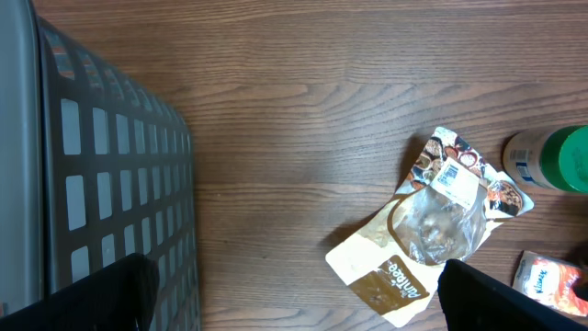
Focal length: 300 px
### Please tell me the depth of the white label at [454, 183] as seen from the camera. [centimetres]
I'd estimate 31.9 cm.

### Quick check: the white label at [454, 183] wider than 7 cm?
no

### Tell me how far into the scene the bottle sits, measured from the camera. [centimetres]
Around 29.2 cm.

